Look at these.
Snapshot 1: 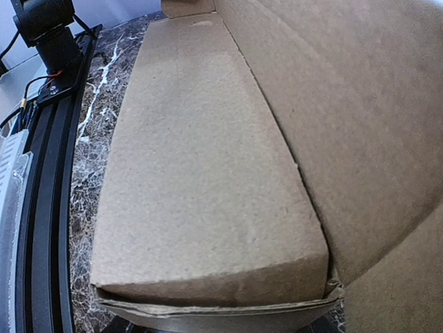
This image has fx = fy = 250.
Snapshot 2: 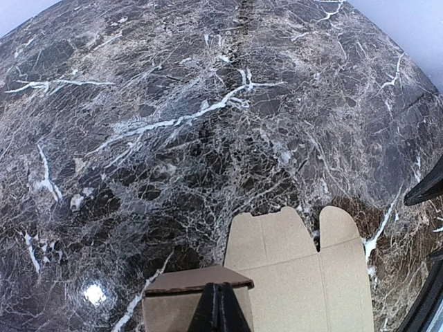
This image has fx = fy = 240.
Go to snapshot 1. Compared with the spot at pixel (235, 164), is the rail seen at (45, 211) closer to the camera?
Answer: No
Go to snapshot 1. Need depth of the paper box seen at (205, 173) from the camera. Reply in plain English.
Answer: The paper box seen at (205, 173) sits about 6.5 centimeters away.
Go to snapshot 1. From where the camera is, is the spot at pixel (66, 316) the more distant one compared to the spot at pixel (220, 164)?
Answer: Yes
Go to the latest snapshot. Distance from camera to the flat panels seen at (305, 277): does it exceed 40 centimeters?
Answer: No
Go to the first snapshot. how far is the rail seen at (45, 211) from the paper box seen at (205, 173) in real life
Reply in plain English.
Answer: That's roughly 19.3 centimeters.
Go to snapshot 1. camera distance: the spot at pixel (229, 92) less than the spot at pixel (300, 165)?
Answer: No
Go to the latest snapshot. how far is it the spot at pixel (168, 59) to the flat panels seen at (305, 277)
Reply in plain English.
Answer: It comes to 26.9 centimeters.
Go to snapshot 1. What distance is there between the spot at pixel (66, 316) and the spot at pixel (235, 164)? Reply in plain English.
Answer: It comes to 16.0 centimeters.
